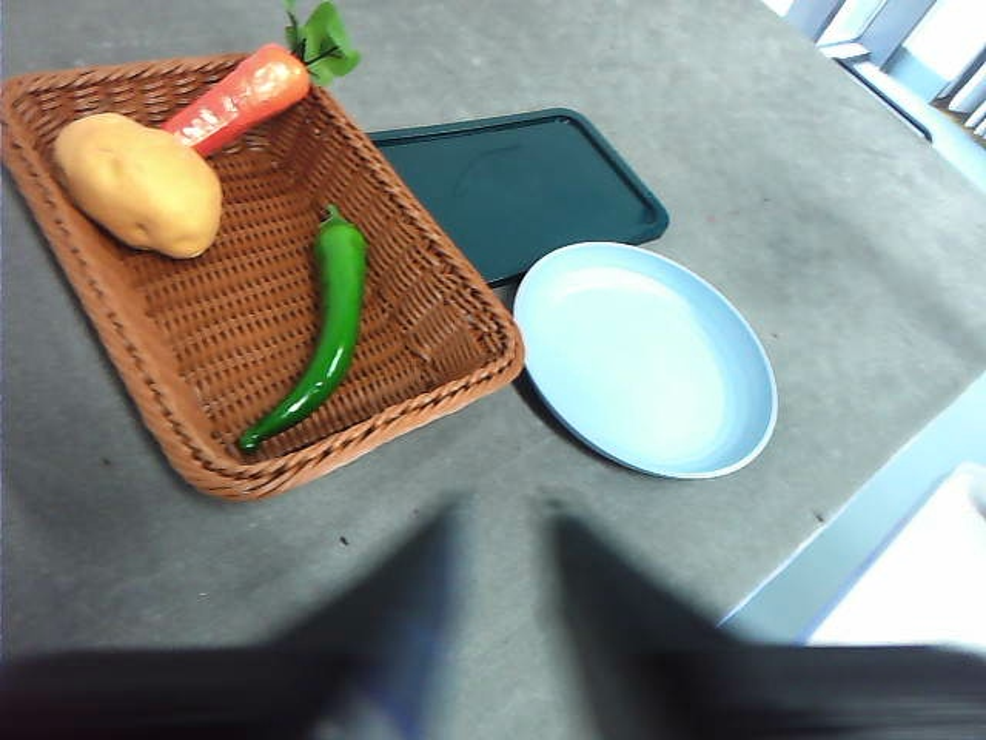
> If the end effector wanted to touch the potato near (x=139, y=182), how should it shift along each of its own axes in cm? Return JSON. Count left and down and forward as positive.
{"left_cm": 19.2, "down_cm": -3.4, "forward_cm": 27.4}
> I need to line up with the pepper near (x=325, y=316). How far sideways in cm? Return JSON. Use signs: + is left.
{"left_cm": 10.3}
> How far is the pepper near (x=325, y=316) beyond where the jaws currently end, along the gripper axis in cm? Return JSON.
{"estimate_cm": 28.1}
